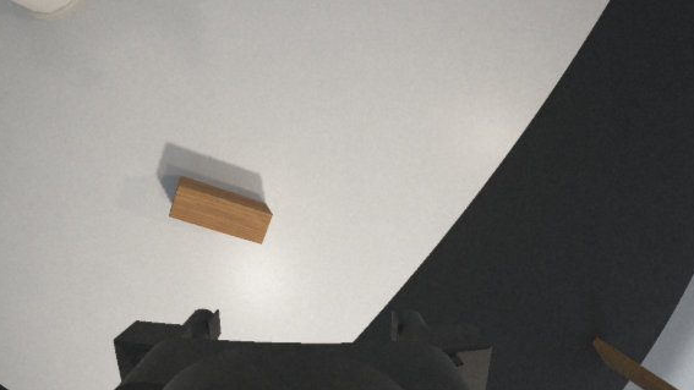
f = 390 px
Could you figure out which of the point at (107, 141) and the point at (605, 209) is farther away? the point at (605, 209)
How far off is the block at pixel (220, 210) from whoever took this picture? Round it. about 0.38m
farther from camera: the point at (596, 232) than the point at (268, 110)? Return a boolean. true
Give the range difference of the point at (572, 152) relative to the point at (344, 136). Round it. about 1.34m
distance from camera to the point at (32, 84)? Round it. about 0.31m
